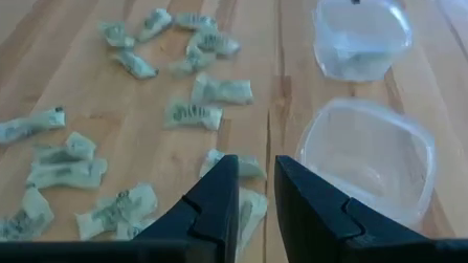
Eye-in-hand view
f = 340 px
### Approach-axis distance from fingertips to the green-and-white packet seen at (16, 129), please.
Approx. 17.5cm

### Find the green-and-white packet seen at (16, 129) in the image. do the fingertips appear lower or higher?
Lower

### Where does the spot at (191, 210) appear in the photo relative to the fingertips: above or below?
Below

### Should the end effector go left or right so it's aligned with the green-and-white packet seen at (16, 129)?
Left

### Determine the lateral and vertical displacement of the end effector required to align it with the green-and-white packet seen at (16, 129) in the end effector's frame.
Left: 19.8cm, then down: 5.9cm

